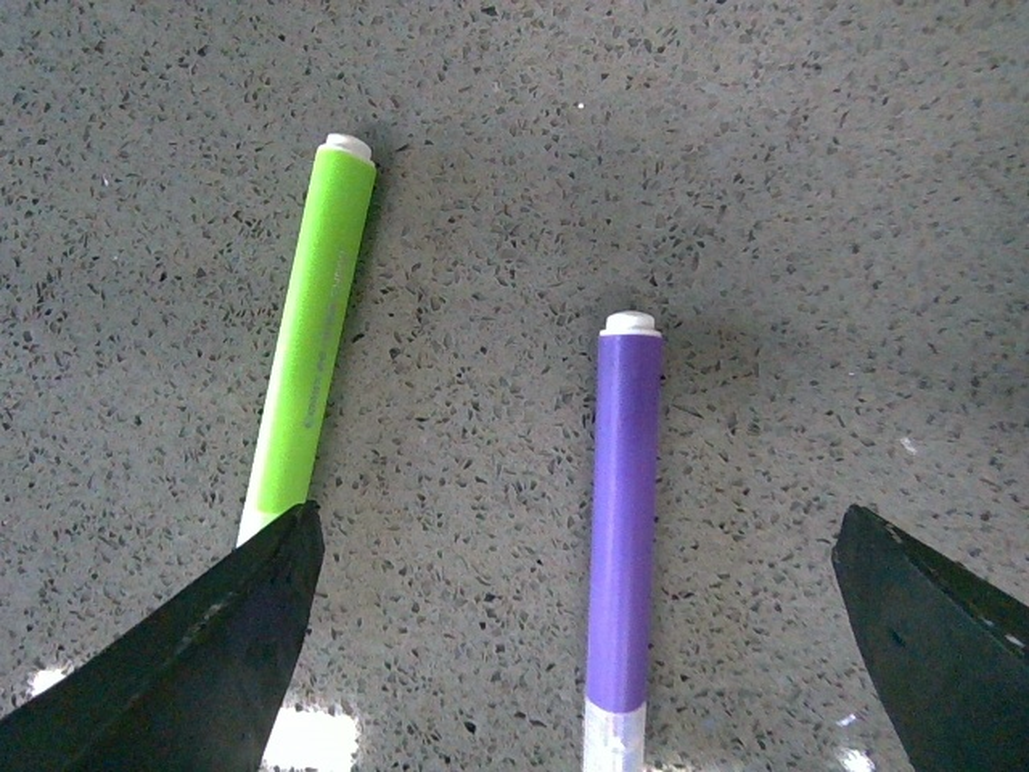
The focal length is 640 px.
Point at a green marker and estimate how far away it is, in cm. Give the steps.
Position in the image: (344, 169)
Opposite edges: (279, 337), (337, 349)
Apparent size = √((337 - 279)² + (349 - 337)²) = 59 px
Physical size ≈ 1.4 cm
Distance from the camera = focal length × physical size / apparent size = 640 × 1.4 / 59 = 15.2 cm
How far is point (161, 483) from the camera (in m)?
0.175
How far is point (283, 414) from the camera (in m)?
0.161
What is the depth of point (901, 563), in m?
0.085
